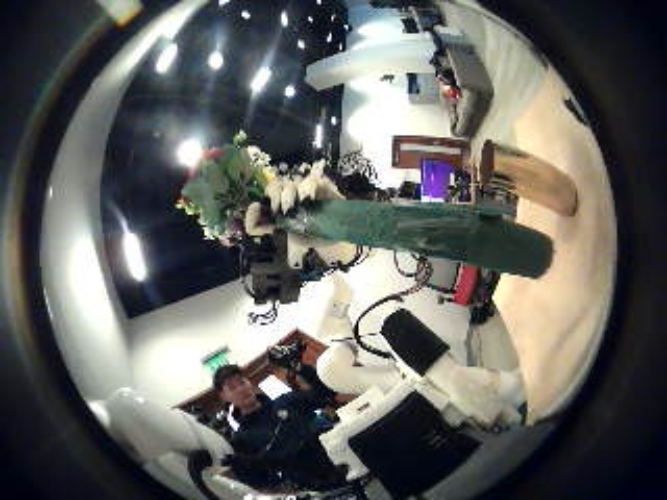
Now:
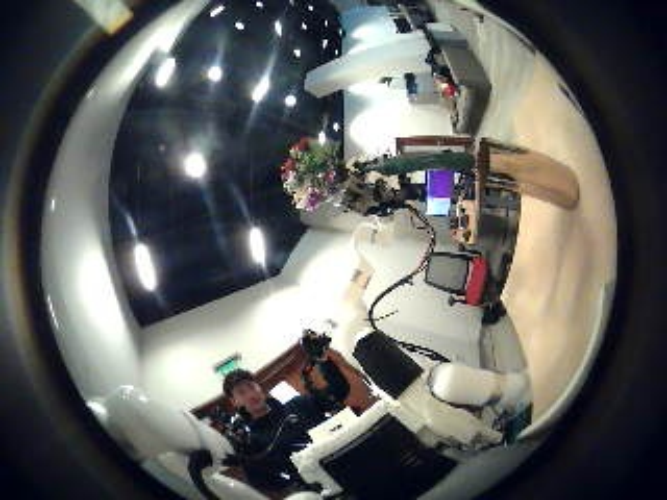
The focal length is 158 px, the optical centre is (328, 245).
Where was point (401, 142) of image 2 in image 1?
[398, 140]
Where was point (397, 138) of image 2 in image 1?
[394, 136]
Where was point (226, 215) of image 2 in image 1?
hidden
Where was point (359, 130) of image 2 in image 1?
[357, 125]
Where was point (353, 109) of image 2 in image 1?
[352, 104]
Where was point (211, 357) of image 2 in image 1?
[199, 350]
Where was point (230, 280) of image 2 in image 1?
[219, 271]
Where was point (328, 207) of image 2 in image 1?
hidden
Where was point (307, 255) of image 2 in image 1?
hidden
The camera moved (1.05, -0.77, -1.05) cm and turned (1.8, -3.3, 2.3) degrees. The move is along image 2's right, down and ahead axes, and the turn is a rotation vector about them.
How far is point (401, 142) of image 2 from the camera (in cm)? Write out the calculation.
In image 1: (398, 140)
Lens distortion: too large to triangulate
Estimated depth ≈ 320.8 cm
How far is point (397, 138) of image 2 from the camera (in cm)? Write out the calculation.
In image 1: (394, 136)
Lens distortion: too large to triangulate
Estimated depth ≈ 322.6 cm
